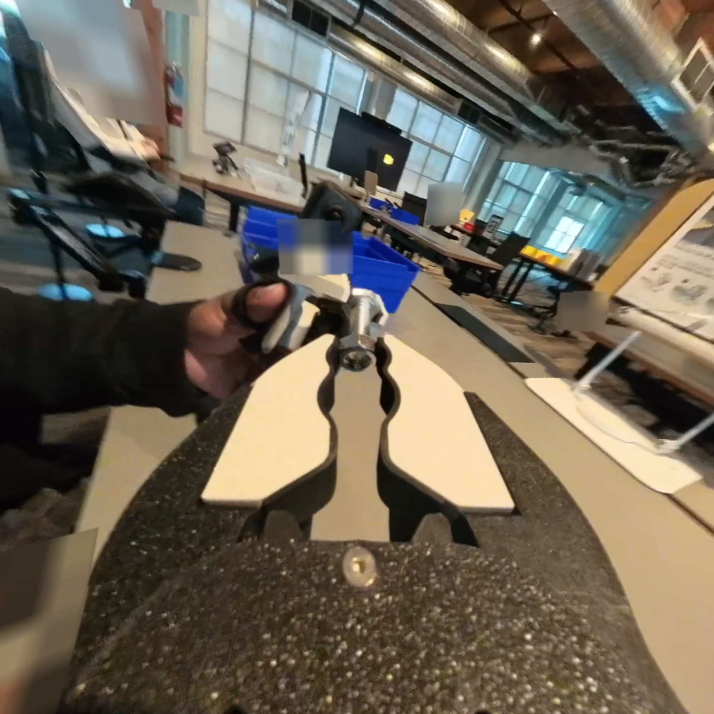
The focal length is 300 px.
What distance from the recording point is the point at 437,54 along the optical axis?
4.39 metres

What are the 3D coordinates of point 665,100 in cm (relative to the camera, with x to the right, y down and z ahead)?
(325.8, -270.8, 316.4)

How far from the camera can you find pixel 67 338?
0.720 feet

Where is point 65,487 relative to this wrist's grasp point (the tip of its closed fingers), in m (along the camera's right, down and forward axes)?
(-0.276, 0.134, 0.141)

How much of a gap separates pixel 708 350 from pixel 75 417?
1137mm

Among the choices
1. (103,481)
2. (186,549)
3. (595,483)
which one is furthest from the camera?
(595,483)

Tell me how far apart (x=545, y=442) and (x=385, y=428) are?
40.6 cm

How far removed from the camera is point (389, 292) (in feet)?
1.87

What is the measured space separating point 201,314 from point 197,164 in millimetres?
2280

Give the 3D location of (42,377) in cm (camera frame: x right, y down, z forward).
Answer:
(-23.0, 1.5, 21.9)

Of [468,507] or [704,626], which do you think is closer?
[468,507]

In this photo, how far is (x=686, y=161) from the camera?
437.3 cm

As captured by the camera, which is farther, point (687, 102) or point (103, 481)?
point (687, 102)

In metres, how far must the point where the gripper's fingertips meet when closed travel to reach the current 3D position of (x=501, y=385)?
0.43

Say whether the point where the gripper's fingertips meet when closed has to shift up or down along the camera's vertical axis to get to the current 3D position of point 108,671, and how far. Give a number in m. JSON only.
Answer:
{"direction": "down", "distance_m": 0.051}

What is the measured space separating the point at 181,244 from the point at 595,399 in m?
0.84

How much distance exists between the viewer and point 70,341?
0.719ft

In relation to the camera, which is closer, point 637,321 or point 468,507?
point 468,507

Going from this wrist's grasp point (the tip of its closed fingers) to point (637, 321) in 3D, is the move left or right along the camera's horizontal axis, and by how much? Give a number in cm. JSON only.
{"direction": "right", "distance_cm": 44.5}

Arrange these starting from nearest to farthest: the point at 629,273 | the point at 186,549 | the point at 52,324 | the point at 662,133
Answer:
the point at 186,549
the point at 52,324
the point at 629,273
the point at 662,133

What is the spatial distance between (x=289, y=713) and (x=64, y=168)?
2.69 meters

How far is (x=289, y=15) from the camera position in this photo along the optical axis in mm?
4546

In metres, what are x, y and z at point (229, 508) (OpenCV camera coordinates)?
(-0.026, 0.031, 0.061)

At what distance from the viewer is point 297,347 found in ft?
0.72

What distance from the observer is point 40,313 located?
8.89 inches

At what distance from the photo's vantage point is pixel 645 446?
45.7 centimetres

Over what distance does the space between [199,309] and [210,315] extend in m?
0.02
